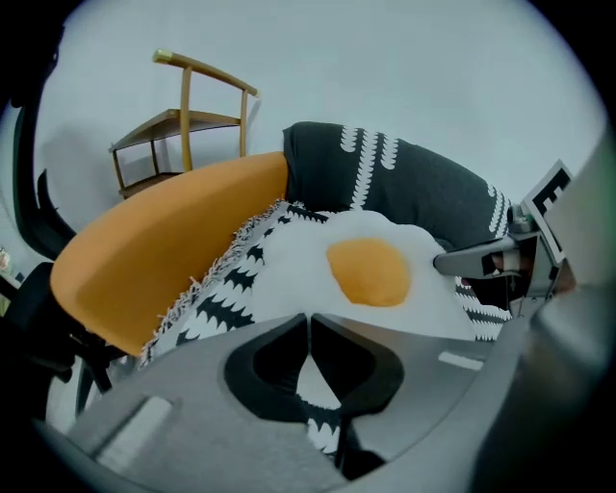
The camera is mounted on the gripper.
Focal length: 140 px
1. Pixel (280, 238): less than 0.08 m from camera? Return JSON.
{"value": false}
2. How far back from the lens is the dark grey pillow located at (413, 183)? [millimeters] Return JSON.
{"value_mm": 378}
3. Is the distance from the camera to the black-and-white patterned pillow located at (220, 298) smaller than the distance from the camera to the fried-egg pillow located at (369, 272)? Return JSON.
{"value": false}
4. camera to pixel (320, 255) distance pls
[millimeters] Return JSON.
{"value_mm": 168}
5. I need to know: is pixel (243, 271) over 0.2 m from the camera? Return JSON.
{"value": true}
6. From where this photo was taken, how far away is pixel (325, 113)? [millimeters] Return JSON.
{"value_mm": 387}
